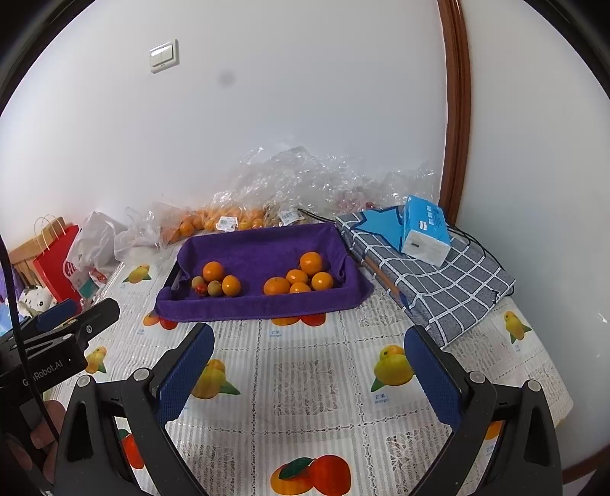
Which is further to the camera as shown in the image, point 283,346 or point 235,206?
point 235,206

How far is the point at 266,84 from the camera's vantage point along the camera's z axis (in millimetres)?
467

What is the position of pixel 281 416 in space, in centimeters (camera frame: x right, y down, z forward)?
(-3.2, 18.0, 22.5)

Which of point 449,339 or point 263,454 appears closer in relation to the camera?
point 263,454

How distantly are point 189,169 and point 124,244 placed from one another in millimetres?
293

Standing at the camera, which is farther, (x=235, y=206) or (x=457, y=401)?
(x=235, y=206)

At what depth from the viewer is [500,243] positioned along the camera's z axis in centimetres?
46.6

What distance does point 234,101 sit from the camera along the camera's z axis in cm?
48.5

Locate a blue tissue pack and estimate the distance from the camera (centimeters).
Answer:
[423, 233], 37.8 centimeters

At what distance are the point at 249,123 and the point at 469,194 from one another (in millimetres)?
654

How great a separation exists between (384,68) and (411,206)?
396 mm

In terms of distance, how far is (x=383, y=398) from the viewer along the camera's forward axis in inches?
9.18

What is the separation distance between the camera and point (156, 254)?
1.657 feet

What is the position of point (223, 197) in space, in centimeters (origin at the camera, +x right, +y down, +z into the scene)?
(-23.1, -16.8, 59.2)

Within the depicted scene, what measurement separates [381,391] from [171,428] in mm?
268

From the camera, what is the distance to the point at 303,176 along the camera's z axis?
1.885 feet

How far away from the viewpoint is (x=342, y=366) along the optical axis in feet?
0.914

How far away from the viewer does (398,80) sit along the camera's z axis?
1.526 ft
